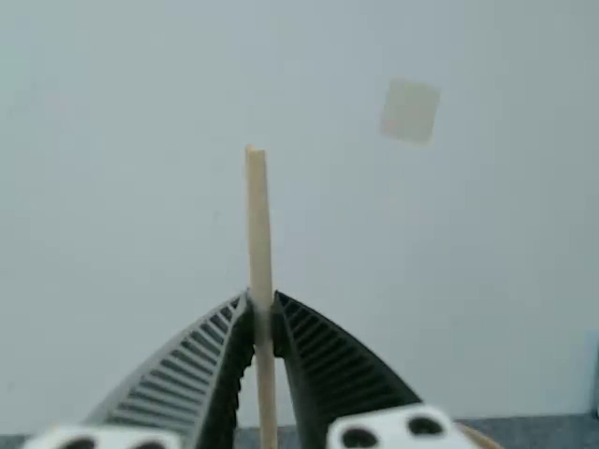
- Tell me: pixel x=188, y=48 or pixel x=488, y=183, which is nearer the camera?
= pixel x=188, y=48
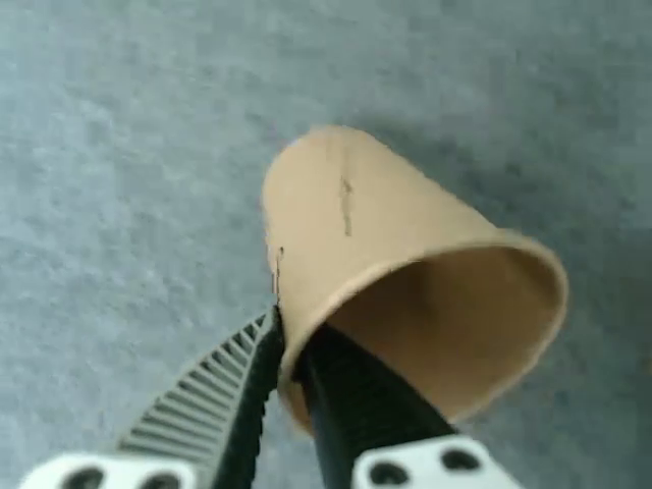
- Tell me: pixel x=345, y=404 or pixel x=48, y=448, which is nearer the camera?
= pixel x=345, y=404
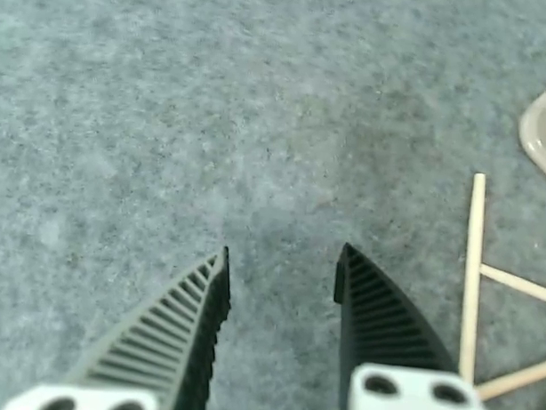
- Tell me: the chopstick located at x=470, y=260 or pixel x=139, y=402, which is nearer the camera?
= pixel x=139, y=402
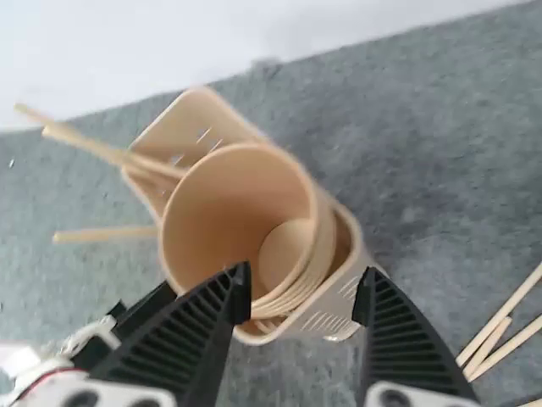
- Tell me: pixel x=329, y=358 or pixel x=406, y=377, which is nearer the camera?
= pixel x=406, y=377
